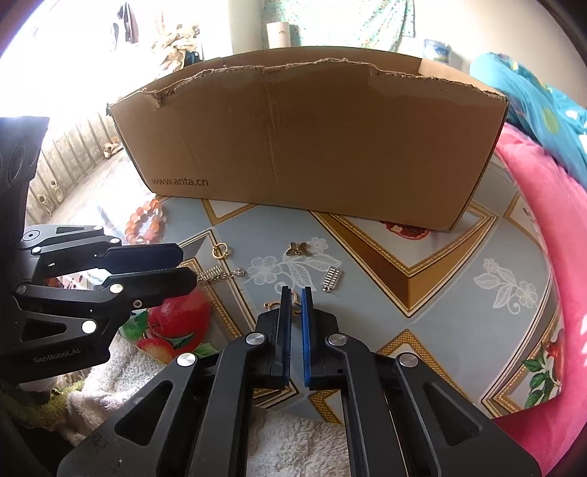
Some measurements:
So how far away from us is point column 471, row 250 in this picture?
[A] 235 millimeters
[B] 129 millimeters
Answer:
B
depth of the bronze butterfly @ column 299, row 250
[A] 80 millimeters
[B] 253 millimeters
[C] 142 millimeters
Answer:
C
At what distance from the camera does point column 337, row 95 appear?
[A] 96 millimeters
[B] 44 millimeters
Answer:
A
Length of the straight line joining point column 337, row 95 and the bronze butterfly @ column 299, row 250?
[A] 737 millimeters
[B] 371 millimeters
[C] 94 millimeters
[D] 187 millimeters
Answer:
C
What's the range from the camera to point column 259, row 365?
[A] 65 millimeters
[B] 128 millimeters
[C] 16 millimeters
[D] 32 millimeters
Answer:
A
depth check: point column 270, row 226 vs point column 408, row 303, which is farther
[A] point column 270, row 226
[B] point column 408, row 303
Answer:
A
how far is it point column 408, row 303 to point column 471, row 250
[A] 70 millimeters
[B] 17 millimeters
[C] 144 millimeters
[D] 34 millimeters
Answer:
A
From this vantage point, how far off is point column 184, row 176?
[A] 167 millimeters
[B] 88 millimeters
Answer:
A
